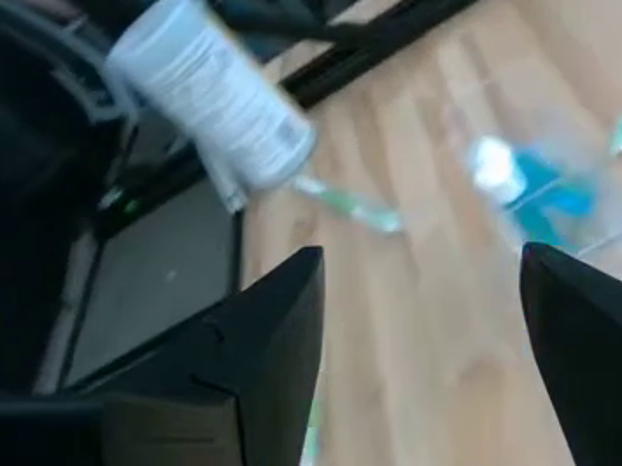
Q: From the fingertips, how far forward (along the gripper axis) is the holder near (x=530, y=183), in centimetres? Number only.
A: 24.5
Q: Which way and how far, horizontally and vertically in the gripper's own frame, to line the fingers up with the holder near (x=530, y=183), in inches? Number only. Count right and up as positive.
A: [3.4, -2.9]
